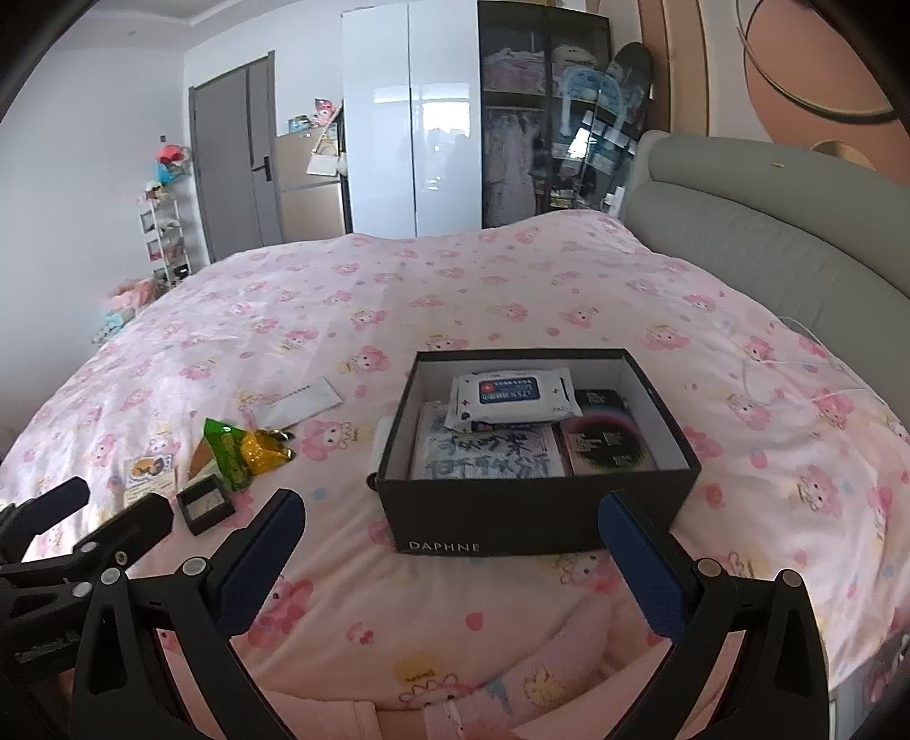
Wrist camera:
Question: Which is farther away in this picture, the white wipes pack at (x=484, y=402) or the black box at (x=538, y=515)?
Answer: The white wipes pack

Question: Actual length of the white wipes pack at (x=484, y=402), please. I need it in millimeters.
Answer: Approximately 162 millimeters

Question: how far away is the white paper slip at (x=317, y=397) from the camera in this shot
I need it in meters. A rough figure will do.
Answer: Approximately 0.53 meters

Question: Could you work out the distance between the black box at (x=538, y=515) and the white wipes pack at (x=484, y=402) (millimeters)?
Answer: Approximately 172 millimeters

